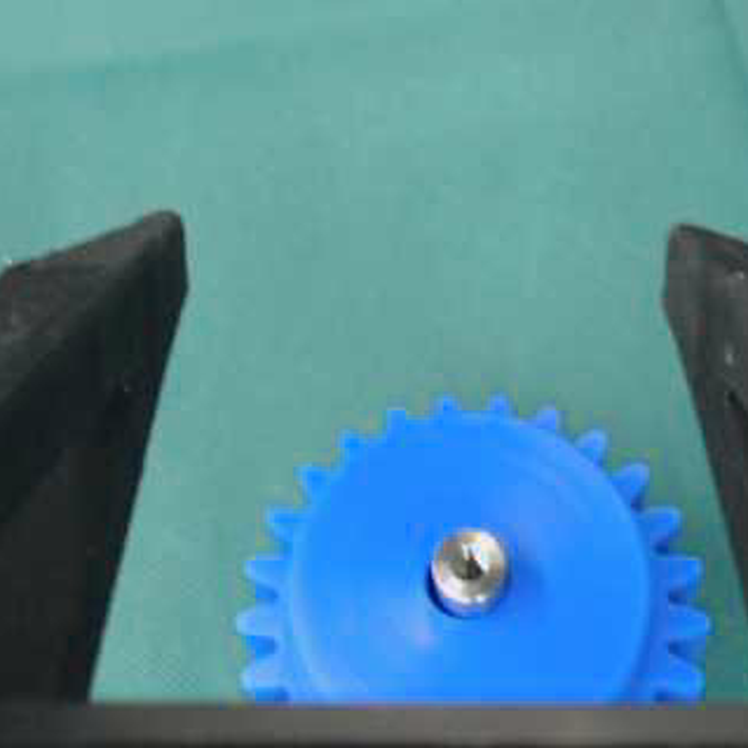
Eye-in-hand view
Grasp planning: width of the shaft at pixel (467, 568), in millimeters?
Roughly 12 mm.

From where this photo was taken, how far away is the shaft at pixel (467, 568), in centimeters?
Roughly 24.3 cm.

